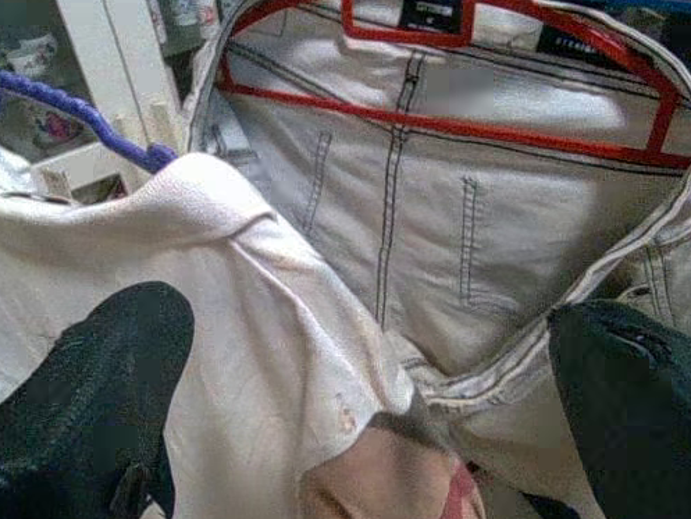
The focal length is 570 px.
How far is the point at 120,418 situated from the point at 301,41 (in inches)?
13.54

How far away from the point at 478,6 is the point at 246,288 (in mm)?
224

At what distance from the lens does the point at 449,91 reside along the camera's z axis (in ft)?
1.14

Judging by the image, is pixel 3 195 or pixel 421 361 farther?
pixel 421 361

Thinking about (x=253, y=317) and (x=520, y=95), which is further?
(x=520, y=95)

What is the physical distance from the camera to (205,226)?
0.19 meters

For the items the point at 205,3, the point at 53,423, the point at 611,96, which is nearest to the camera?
the point at 53,423

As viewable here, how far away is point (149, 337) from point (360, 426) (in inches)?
5.86

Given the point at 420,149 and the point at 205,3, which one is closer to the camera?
the point at 420,149

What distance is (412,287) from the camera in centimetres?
40.0

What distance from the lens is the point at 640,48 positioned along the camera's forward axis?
294mm

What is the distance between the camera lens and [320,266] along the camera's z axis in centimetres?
19.9

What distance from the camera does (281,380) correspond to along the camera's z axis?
8.73 inches

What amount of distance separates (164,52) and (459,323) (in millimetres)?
739

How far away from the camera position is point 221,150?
15.86 inches

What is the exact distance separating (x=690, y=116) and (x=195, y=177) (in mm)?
255

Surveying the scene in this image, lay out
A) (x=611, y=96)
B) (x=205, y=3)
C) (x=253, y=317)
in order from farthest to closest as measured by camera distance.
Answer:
(x=205, y=3) > (x=611, y=96) > (x=253, y=317)

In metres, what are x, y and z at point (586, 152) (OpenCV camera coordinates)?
(0.136, -0.060, 0.326)

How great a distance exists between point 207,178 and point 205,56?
210mm

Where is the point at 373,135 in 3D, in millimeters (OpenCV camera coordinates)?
(18, -82, 377)

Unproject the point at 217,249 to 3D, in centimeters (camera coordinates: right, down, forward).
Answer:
(-4.5, -0.3, 19.9)

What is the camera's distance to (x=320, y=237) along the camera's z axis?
426mm

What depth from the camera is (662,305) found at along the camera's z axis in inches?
11.81
